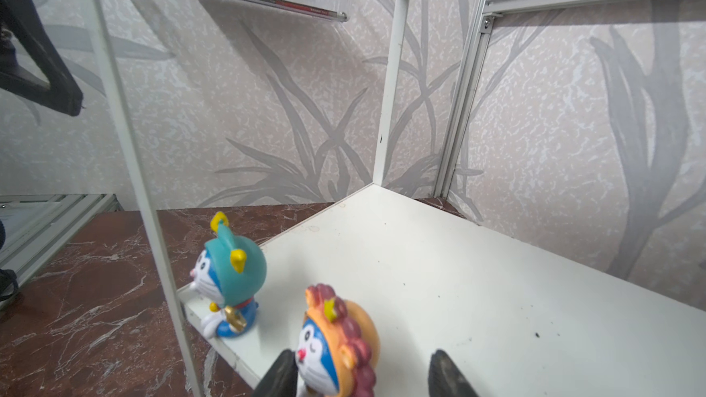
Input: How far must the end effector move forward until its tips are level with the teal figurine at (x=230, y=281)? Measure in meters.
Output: ~0.021 meters.
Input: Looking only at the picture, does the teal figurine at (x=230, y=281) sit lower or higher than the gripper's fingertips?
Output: Higher.
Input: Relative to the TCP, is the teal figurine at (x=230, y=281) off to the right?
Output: No.
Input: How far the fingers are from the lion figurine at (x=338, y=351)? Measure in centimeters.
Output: ~2.0 centimeters.
